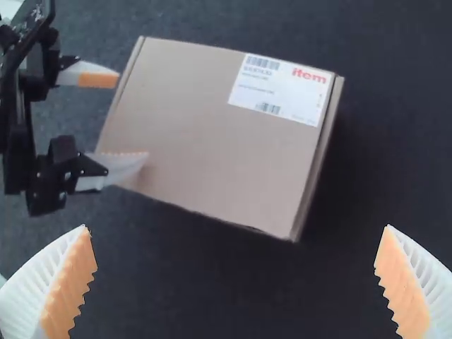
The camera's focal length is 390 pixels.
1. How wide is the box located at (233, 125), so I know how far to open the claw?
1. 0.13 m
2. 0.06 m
1. 0.13 m
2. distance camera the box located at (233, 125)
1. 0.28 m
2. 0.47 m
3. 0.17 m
1. 0.28 m
